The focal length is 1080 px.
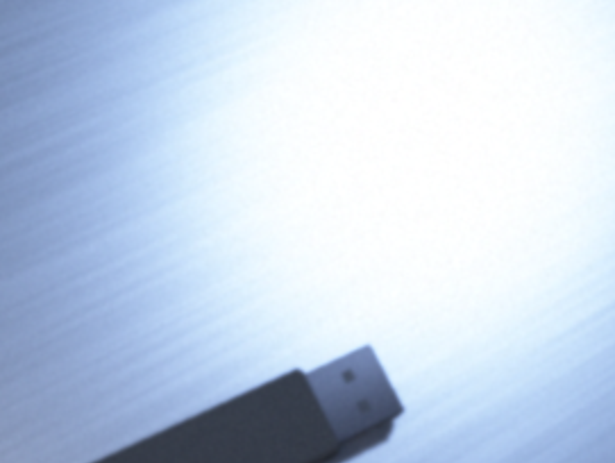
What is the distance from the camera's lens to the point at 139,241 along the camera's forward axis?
0.179 m

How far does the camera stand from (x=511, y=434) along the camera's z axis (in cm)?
17.4

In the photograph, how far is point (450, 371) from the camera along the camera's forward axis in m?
0.177

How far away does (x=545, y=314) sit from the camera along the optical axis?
0.183m

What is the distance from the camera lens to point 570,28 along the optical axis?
207mm

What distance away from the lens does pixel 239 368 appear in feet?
0.567

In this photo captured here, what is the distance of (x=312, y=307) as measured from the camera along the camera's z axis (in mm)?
178

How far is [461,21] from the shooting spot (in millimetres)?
204
